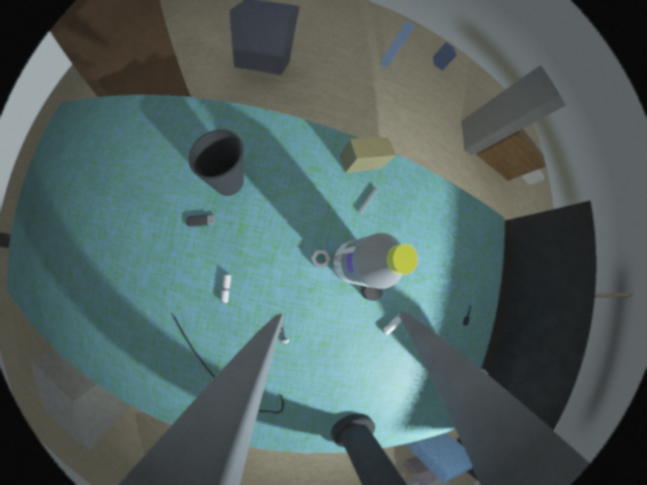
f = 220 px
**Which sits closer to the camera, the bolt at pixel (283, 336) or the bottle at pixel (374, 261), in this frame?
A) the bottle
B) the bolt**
A) the bottle

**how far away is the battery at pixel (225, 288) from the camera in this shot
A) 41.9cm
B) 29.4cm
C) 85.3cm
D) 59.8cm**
B) 29.4cm

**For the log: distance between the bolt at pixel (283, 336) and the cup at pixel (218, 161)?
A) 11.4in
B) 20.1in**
A) 11.4in

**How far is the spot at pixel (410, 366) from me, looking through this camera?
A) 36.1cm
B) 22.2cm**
A) 36.1cm

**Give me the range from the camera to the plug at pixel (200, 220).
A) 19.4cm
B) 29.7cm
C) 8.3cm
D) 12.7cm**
B) 29.7cm

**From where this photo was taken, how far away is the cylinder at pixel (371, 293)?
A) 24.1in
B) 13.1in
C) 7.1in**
B) 13.1in

